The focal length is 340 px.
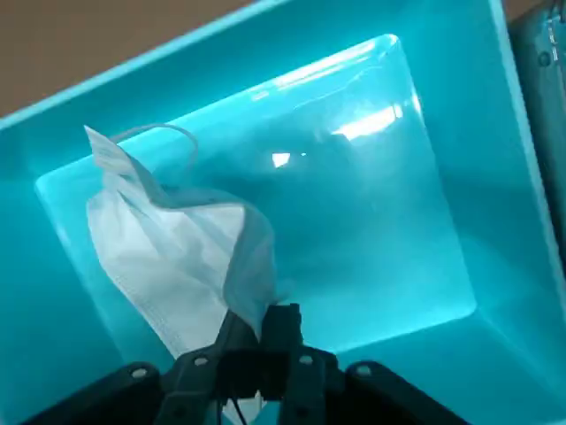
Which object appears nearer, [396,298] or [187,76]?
[187,76]

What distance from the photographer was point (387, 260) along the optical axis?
26.6 centimetres

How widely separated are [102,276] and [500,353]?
308mm

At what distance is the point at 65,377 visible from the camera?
251 millimetres

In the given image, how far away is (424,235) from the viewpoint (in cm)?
26.0

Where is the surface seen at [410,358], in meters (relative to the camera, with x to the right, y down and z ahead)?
(0.093, 0.105, 0.252)

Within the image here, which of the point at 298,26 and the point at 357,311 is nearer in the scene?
the point at 298,26

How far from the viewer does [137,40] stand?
0.246 meters

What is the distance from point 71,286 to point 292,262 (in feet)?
0.594

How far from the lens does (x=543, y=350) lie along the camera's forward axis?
19.7 cm

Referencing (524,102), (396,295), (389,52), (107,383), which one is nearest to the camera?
(107,383)

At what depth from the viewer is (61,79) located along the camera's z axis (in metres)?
0.257

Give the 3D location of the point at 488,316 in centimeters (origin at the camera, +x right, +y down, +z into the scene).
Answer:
(15.0, 7.4, 25.0)

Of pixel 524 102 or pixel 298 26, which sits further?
pixel 298 26

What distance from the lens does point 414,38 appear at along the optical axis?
0.711 ft

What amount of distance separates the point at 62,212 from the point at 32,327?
0.091m

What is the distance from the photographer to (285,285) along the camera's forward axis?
267mm

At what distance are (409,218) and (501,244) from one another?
0.067 m

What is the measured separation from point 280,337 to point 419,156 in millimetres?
182

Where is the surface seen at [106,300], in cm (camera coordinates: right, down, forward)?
(-15.6, 7.4, 29.6)

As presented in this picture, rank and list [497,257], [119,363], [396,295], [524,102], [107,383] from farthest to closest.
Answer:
[119,363]
[396,295]
[497,257]
[524,102]
[107,383]

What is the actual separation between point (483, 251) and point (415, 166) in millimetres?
74

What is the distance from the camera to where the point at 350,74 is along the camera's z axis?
0.783 feet
